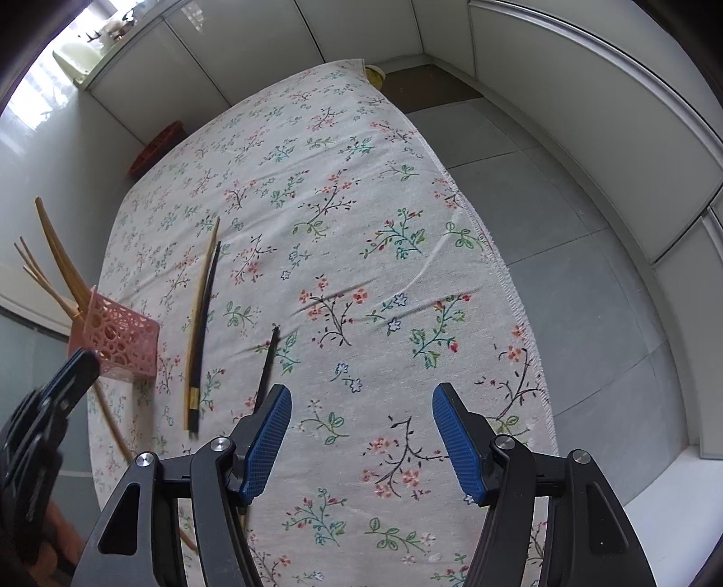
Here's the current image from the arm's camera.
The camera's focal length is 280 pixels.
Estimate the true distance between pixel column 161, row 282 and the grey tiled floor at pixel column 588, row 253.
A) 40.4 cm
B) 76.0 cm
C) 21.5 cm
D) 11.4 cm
B
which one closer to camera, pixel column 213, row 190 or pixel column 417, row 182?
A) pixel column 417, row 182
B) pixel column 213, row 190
A
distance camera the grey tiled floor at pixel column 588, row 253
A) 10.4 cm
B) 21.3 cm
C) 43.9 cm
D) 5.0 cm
C
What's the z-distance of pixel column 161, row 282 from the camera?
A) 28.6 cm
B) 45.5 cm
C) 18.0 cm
A
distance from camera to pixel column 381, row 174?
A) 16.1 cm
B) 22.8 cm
B
